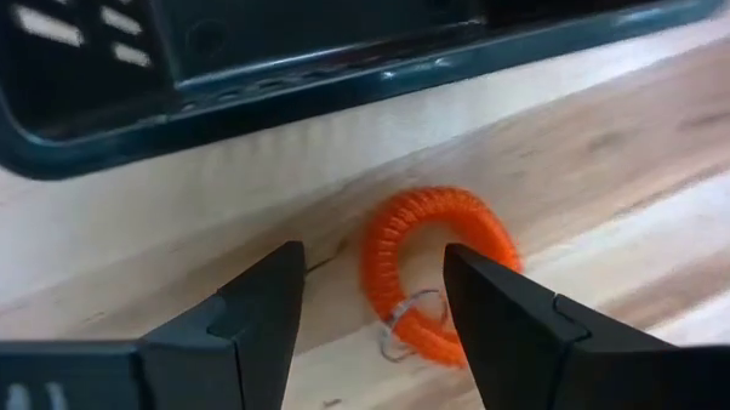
Relative to the gripper, where exactly is the orange-red spring keychain: left/right, above/below, ahead/behind? Measure in m.
=> right: 0.020, up: 0.013, forward: 0.011
